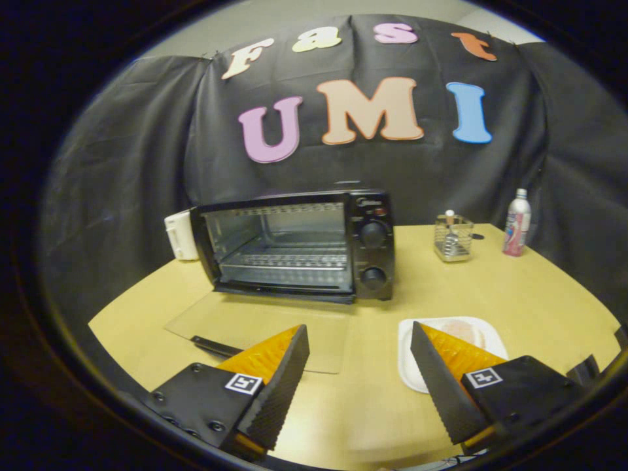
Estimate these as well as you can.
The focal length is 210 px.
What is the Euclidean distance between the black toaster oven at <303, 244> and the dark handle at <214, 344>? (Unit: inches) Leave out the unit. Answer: 14.5
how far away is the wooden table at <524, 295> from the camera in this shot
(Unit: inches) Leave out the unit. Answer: 9.3
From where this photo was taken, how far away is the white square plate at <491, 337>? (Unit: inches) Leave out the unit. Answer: 6.8
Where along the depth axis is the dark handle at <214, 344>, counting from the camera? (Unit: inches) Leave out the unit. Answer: 9.0
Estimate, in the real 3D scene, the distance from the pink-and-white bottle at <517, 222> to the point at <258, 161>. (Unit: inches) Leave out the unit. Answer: 35.9
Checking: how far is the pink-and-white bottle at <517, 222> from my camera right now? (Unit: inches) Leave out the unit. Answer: 13.5
